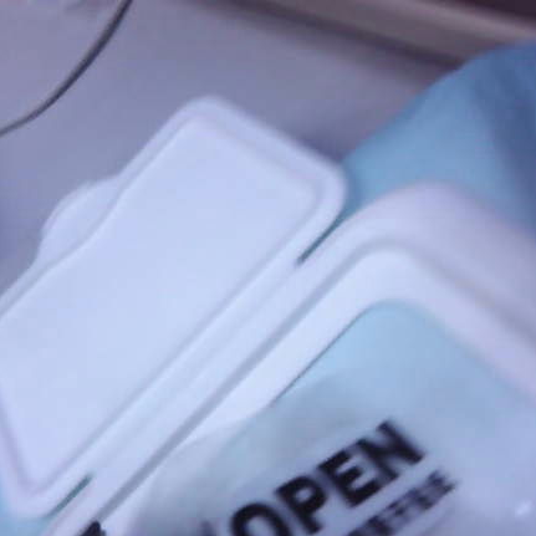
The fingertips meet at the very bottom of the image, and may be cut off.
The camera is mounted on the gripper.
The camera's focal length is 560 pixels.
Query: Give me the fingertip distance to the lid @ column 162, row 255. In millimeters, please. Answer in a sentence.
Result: Distance from the claw tips to the lid @ column 162, row 255 is estimated at 61 mm.
